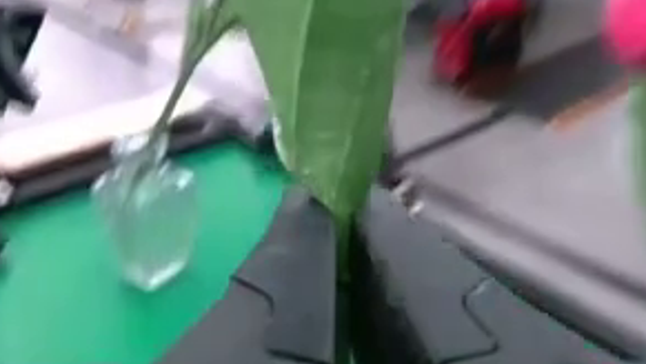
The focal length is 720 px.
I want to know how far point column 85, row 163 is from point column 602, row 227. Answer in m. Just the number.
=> 2.017
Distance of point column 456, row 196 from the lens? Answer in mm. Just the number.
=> 2622
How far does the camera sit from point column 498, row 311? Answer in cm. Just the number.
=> 7.2
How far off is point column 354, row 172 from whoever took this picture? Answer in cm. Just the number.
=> 10.2
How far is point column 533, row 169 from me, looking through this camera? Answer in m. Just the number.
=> 2.805
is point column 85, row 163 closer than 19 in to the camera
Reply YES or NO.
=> NO
